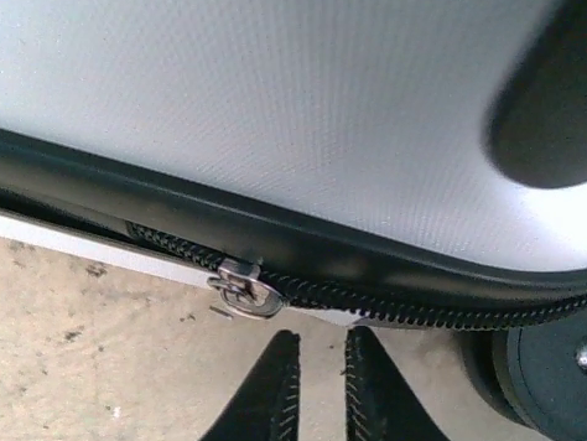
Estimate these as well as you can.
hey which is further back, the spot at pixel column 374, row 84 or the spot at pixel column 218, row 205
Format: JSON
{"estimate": "spot at pixel column 218, row 205"}
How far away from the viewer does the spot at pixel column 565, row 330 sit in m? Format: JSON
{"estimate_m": 0.153}
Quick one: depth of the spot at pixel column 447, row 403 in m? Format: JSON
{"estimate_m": 0.185}
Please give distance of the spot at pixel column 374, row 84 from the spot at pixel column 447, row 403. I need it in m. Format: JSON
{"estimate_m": 0.160}
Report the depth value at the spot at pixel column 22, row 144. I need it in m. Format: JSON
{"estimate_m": 0.082}
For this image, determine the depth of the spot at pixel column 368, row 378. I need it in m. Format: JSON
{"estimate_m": 0.073}
